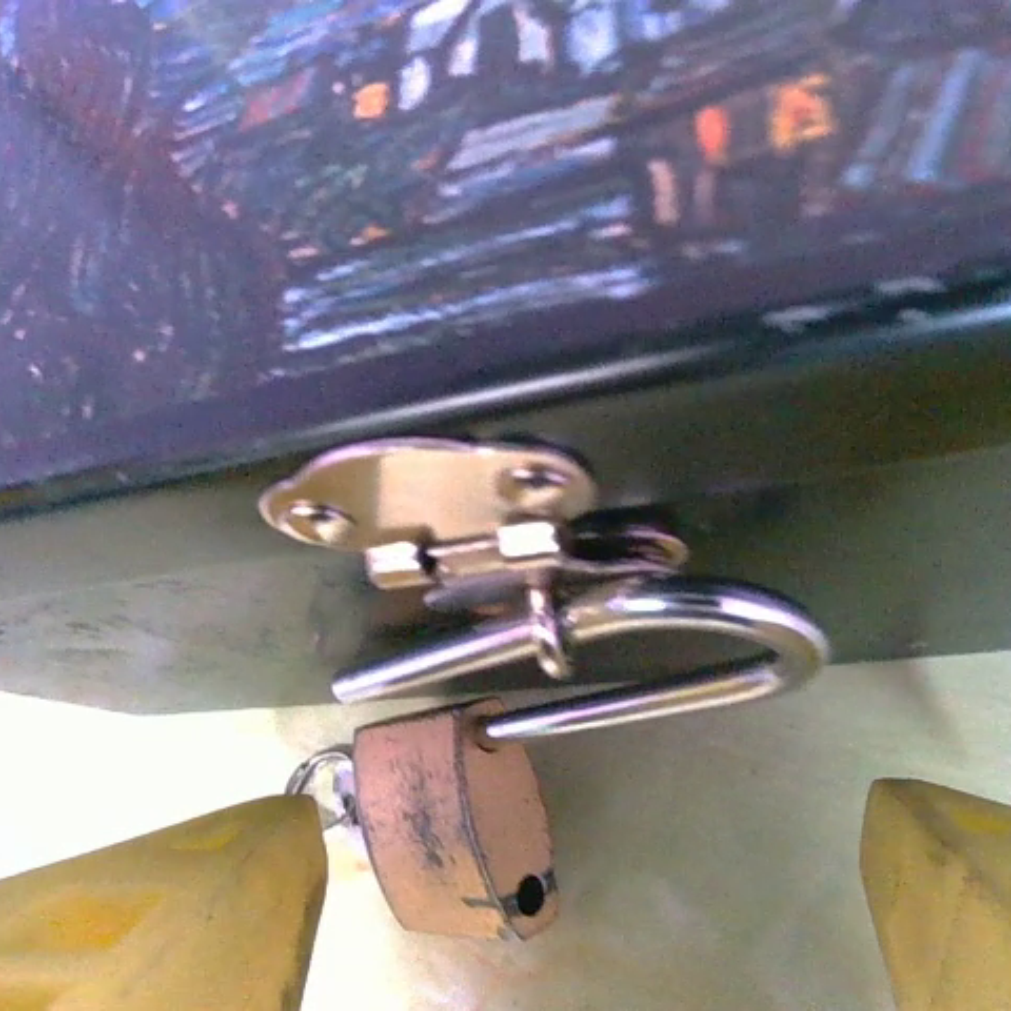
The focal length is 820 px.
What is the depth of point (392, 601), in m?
0.08
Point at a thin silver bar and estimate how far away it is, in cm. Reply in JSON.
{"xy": [755, 616], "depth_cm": 7.3}
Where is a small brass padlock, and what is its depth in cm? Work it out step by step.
Position in the image: (451, 811)
Edges: (426, 711), (482, 936)
Apparent size = √((482 - 426)² + (936 - 711)²) = 232 px
Actual size ≈ 2.7 cm
Distance from the camera = focal length · actual size / apparent size = 820 · 2.7 / 232 = 9.5 cm
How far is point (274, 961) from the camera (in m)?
0.08
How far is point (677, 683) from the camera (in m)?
0.09
